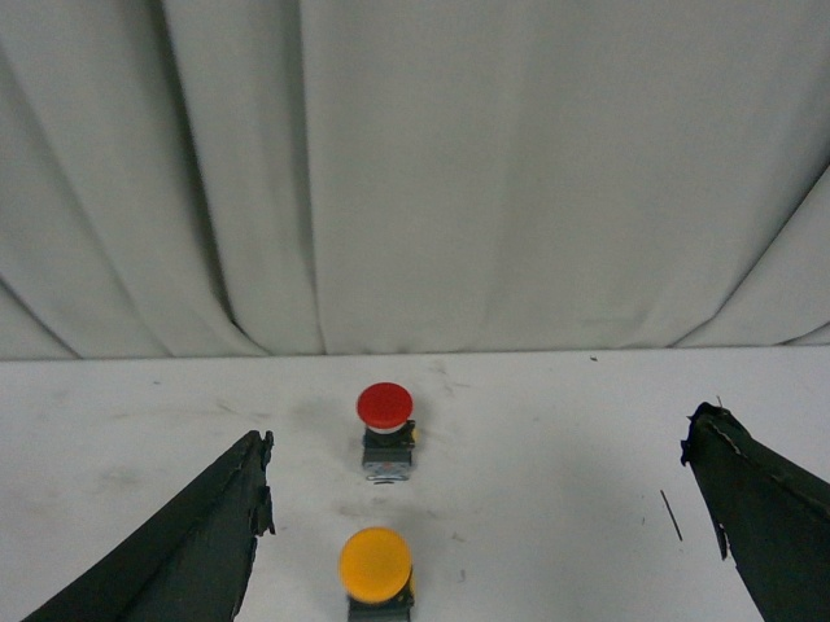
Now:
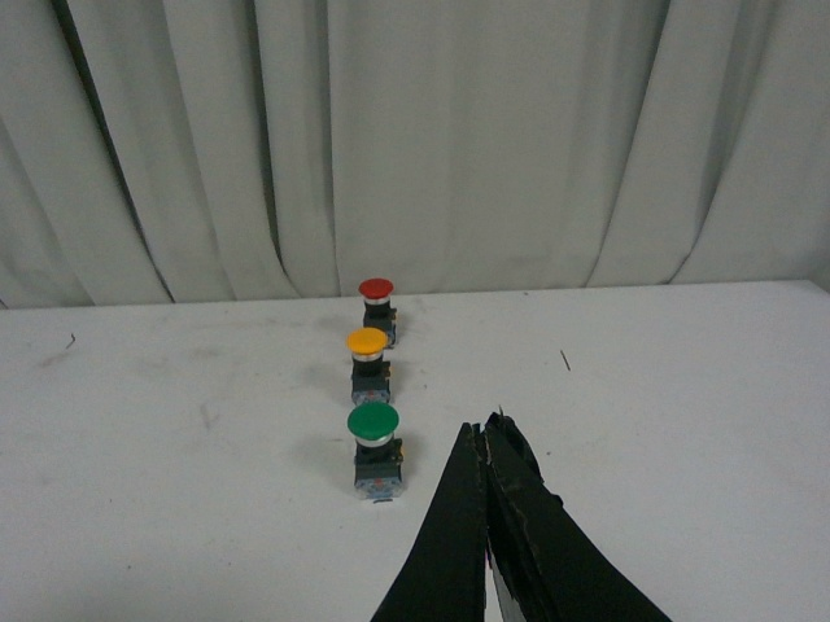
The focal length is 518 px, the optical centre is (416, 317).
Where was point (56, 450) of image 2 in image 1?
out of view
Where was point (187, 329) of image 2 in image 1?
[95, 421]
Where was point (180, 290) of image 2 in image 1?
[86, 345]
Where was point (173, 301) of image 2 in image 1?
[76, 357]
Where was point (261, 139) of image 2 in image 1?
[182, 147]
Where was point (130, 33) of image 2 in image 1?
out of view
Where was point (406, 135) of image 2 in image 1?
[444, 150]
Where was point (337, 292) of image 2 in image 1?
[321, 349]
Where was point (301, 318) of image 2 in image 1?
[268, 401]
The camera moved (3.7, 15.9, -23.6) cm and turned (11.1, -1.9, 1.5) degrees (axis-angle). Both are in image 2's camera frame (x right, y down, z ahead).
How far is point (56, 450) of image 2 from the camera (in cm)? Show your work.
Match in image 1: out of view, so can't triangulate
Depth ≈ 47.3 cm
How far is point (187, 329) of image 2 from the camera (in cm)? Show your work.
Match in image 1: (95, 421)
Lens distortion: small
Corrected for the turn = (95, 421) rotated by (-11.1, 1.9, -1.5) degrees = (104, 536)
Disparity in y = 536 - 329 = 207 px
Pixels from centre = 536 - 317 = 219 px
Depth = (focal length × move down - pixels from centre × move ahead) / disparity = (518 × 15.9 - 219 × (-23.6)) / 207 = (8236.2 - (-5168.4)) / 207 = 13404.6 / 207 = 64.8 cm
